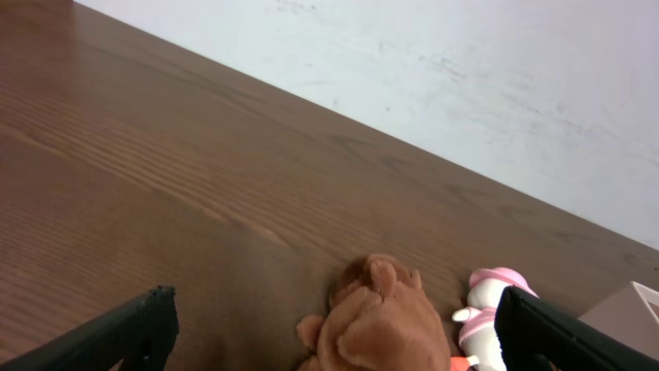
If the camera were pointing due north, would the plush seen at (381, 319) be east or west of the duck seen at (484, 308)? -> West.
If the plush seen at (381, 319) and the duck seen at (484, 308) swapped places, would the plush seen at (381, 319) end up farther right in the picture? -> Yes.
